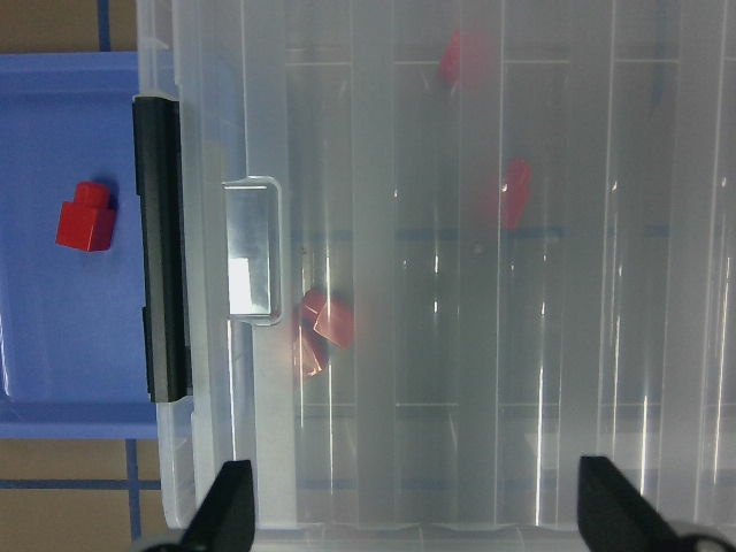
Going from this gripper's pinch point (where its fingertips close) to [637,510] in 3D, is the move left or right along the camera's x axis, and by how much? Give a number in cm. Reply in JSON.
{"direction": "right", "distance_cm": 4.5}

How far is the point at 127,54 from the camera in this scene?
1.411 ft

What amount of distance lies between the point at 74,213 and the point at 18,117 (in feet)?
0.344

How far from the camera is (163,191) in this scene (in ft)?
0.973

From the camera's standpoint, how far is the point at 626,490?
0.407ft

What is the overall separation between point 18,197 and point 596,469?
0.511 metres

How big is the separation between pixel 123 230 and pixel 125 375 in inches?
5.18

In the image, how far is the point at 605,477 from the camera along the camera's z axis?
131 mm

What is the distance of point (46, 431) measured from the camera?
1.539 ft

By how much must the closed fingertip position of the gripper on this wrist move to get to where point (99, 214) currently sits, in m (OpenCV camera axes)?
(-0.241, -0.111, 0.289)

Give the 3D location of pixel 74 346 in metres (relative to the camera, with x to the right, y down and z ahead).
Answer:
(-0.269, 0.062, 0.483)

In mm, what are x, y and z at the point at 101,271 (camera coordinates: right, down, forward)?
(-240, -6, 475)

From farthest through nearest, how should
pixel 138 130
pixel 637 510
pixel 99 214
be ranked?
pixel 99 214 → pixel 138 130 → pixel 637 510

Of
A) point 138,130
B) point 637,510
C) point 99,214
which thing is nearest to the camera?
point 637,510

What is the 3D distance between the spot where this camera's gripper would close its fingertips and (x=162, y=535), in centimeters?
44.4

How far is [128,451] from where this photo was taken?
1.619ft

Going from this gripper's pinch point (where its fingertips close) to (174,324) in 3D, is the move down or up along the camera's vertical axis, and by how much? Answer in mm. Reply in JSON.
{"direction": "up", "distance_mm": 31}

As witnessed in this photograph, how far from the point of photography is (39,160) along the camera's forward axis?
1.528ft

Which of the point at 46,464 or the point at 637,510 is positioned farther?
the point at 46,464

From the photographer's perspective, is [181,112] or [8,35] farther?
[8,35]

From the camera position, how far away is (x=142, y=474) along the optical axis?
497mm

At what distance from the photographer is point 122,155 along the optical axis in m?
0.464

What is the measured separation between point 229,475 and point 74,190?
0.422 metres

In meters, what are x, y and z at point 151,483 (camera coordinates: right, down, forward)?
(-0.206, 0.193, 0.499)

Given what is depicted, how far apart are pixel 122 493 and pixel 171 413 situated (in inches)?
10.02

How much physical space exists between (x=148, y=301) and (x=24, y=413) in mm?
276
